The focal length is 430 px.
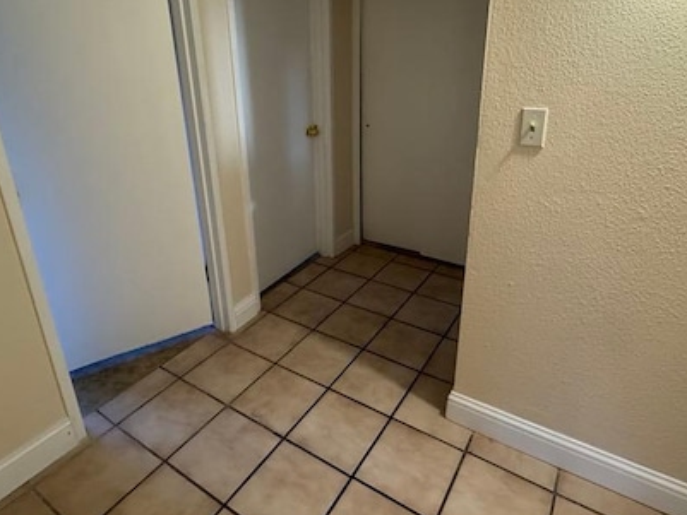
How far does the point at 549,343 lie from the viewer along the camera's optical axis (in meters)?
1.40

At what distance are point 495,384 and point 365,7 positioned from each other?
2.21 metres

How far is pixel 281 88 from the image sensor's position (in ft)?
7.42

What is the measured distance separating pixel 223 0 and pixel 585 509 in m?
2.25

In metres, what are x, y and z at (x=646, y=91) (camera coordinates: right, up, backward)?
(0.74, 0.41, -0.99)

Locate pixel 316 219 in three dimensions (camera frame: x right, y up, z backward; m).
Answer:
(-0.19, 0.28, -2.88)

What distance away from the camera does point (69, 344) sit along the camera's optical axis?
1.87 m

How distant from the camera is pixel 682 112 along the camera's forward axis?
977 millimetres

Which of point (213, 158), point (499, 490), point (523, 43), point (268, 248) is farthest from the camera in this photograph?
point (268, 248)

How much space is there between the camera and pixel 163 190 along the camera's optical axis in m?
1.84

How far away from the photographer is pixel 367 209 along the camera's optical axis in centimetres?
305

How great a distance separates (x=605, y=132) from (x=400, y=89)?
66.8 inches

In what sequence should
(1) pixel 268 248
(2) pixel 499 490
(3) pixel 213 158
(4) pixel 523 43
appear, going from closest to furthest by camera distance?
(4) pixel 523 43
(2) pixel 499 490
(3) pixel 213 158
(1) pixel 268 248

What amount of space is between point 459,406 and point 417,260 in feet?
4.42

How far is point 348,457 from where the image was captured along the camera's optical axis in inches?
62.5

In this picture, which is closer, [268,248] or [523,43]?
[523,43]

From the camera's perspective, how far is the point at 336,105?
2561 mm

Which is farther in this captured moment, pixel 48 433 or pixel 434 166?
pixel 434 166

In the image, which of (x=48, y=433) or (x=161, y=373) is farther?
(x=161, y=373)

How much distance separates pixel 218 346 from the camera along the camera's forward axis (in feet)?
7.03

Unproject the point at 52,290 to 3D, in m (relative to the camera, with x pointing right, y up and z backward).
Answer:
(-1.16, -0.11, -1.74)

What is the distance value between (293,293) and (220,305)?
1.68 ft

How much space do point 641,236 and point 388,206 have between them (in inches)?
74.9
